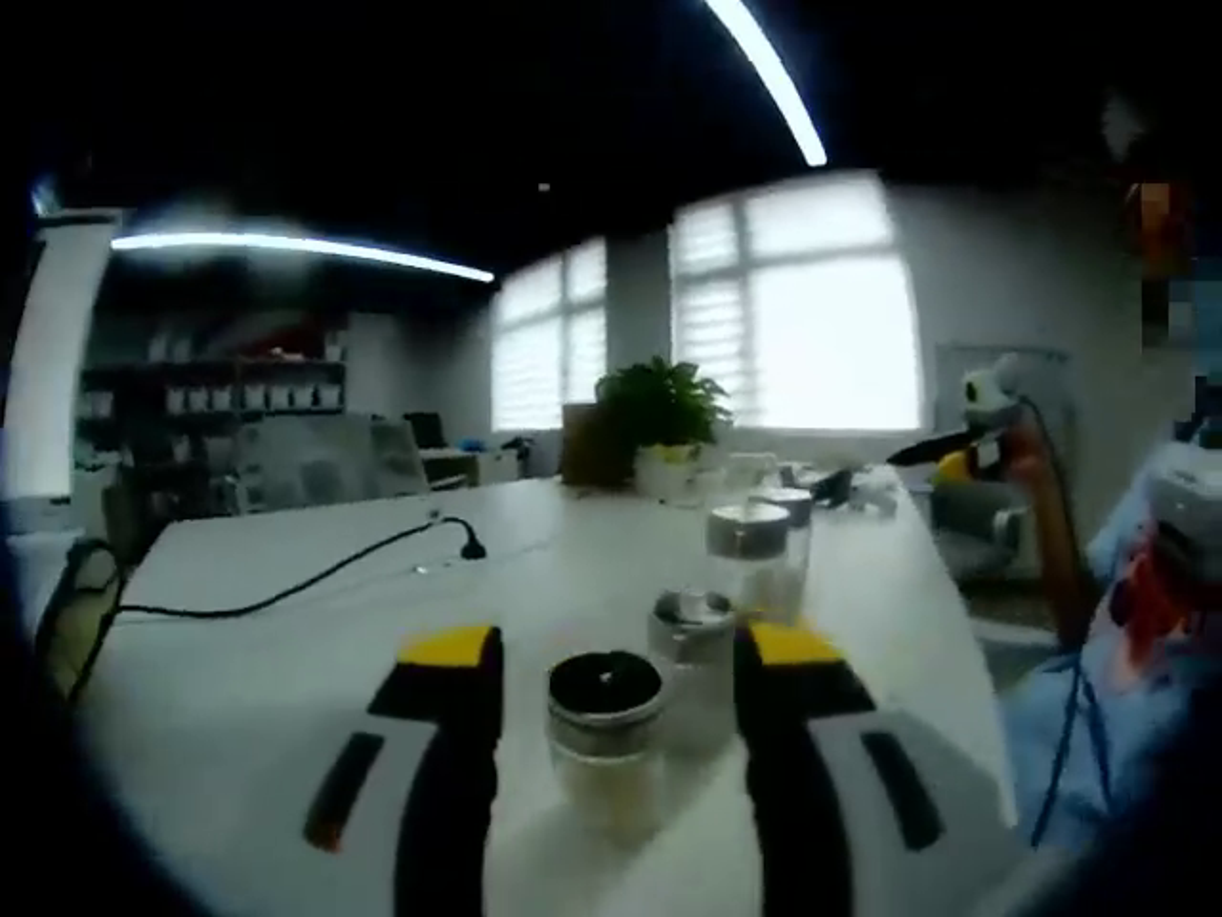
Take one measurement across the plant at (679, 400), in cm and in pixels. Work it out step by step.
Actual size: about 34.8 cm
Opposite edges: (602, 411), (723, 394)
Size in pixels = sqrt((723 - 602)^2 + (411 - 394)^2) = 122 px
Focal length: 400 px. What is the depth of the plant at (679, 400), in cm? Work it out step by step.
Depth = focal length * actual size / size in pixels = 400 * 34.8 / 122 = 114.1 cm
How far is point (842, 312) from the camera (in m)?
2.135
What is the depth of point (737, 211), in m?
2.469
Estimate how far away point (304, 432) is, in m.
1.038
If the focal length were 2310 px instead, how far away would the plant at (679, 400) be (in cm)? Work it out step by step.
Depth = focal length * actual size / size in pixels = 2310 * 34.8 / 122 = 658.9 cm
